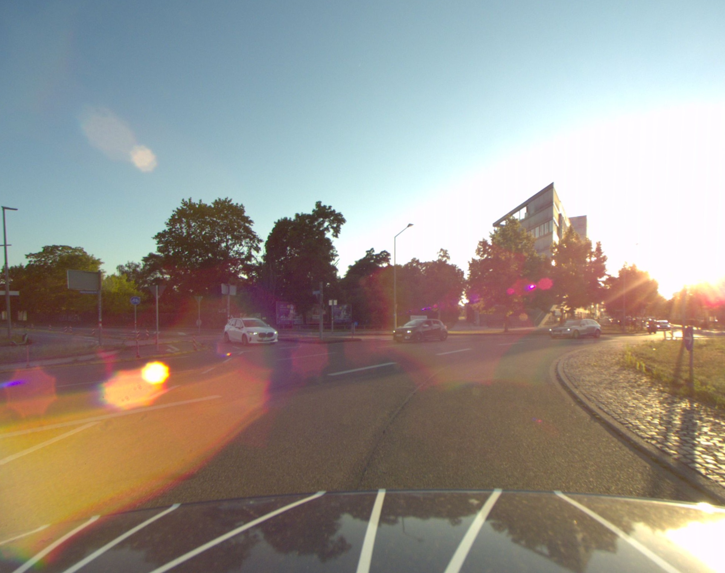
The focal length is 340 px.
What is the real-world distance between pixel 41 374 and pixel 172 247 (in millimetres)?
48000

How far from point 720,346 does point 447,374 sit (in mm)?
13120

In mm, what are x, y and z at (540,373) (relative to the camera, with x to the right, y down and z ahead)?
(5008, 2421, 9131)

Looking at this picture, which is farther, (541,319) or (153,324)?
(541,319)

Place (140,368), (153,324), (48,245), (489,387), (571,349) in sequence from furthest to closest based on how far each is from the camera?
(48,245) → (153,324) → (571,349) → (140,368) → (489,387)

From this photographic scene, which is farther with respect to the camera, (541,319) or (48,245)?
(48,245)

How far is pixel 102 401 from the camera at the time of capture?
7.24m

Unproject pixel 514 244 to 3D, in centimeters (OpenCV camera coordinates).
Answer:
(1652, -449, 3663)

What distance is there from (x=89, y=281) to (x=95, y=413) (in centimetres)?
1871

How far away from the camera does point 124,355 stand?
16.3 metres

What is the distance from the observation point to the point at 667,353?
10948 millimetres

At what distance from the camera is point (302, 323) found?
43.2 metres

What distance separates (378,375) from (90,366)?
10399mm

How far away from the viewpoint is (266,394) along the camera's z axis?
748 cm

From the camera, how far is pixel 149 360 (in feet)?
45.9

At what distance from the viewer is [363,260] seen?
72.1 metres

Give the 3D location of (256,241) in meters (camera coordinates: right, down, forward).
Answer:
(-18.04, -7.62, 61.62)

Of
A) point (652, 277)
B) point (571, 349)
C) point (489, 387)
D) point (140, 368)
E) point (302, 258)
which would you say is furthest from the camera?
point (652, 277)

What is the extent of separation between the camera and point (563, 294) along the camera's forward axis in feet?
129

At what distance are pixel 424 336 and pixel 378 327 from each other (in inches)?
813

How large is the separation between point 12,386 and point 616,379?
49.5ft

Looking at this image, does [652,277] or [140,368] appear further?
[652,277]

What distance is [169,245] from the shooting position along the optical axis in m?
53.9
